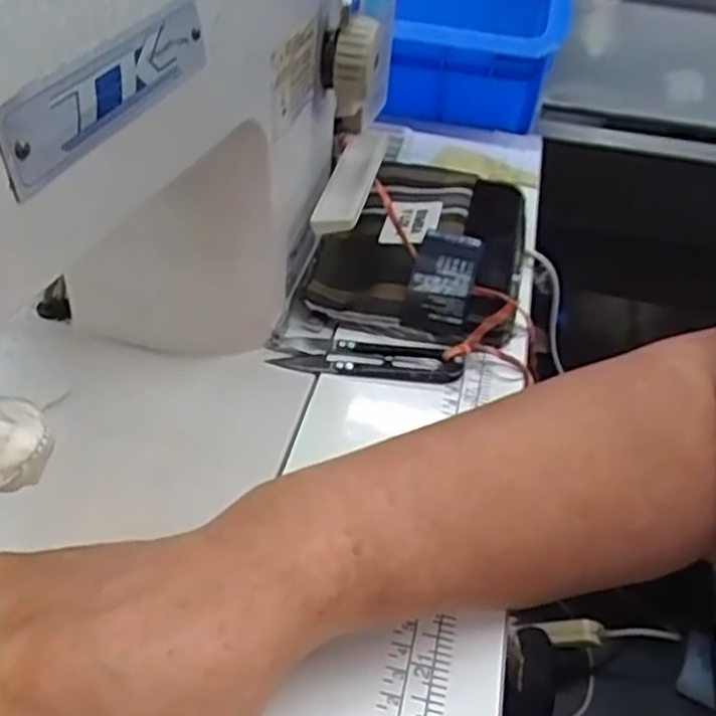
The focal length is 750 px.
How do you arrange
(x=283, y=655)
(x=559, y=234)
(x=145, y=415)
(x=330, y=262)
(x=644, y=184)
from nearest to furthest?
(x=283, y=655) → (x=145, y=415) → (x=330, y=262) → (x=644, y=184) → (x=559, y=234)

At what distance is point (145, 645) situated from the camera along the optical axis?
21.7 centimetres

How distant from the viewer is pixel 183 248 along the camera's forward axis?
1.194 ft

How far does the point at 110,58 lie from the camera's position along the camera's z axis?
7.87 inches

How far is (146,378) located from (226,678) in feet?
0.63

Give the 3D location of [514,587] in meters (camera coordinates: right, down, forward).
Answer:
(0.058, 0.085, 0.278)

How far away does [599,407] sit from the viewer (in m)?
0.31

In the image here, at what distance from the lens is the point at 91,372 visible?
385mm

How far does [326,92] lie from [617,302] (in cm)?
104.9

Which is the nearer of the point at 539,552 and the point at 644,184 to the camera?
the point at 539,552

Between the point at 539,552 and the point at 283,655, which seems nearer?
the point at 283,655

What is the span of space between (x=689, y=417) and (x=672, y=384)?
0.02 metres

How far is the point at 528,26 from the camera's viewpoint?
23.59 inches

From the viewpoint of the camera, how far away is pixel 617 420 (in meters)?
0.30

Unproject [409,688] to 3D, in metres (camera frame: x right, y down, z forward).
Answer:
(0.019, 0.120, 0.273)

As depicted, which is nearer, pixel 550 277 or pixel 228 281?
pixel 228 281

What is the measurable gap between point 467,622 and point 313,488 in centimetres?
8.4

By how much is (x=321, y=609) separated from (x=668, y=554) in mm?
154

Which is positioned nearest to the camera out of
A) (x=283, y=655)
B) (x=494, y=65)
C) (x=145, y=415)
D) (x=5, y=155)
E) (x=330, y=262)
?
(x=5, y=155)

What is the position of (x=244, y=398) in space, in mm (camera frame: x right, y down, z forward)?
(-58, 21, 388)

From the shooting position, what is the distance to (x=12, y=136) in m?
0.17

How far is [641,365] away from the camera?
329mm

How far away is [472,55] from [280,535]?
512mm
